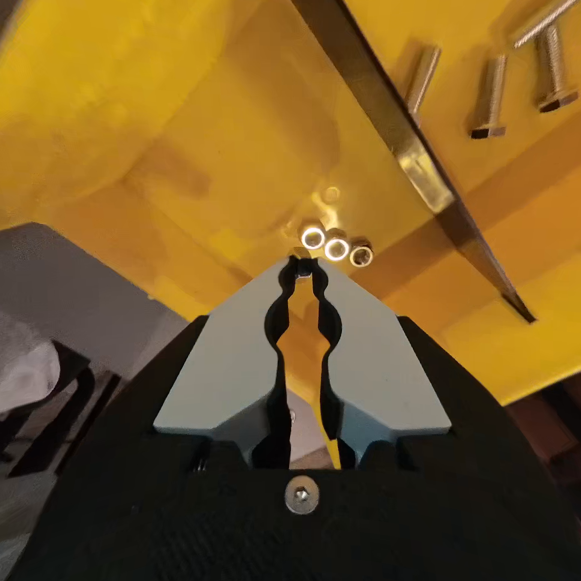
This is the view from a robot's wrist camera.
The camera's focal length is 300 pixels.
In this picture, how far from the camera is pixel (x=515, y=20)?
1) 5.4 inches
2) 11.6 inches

1

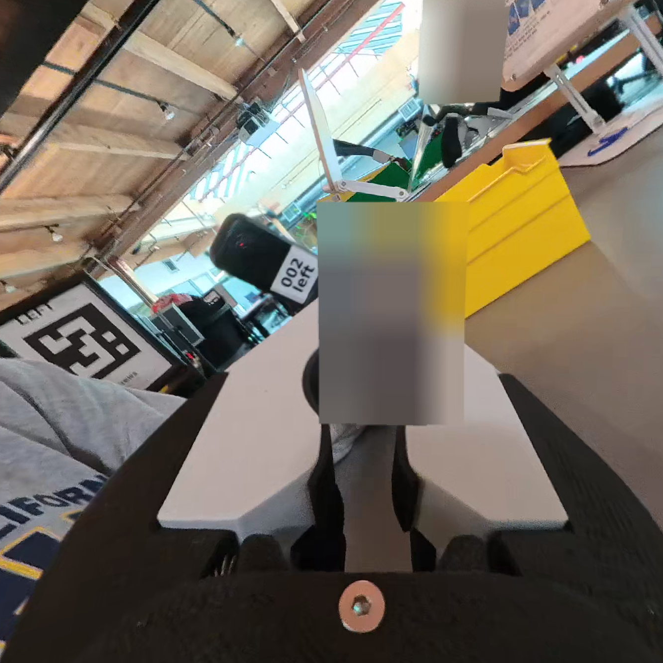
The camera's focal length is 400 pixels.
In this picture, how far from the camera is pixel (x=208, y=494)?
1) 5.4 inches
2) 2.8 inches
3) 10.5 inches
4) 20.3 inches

2

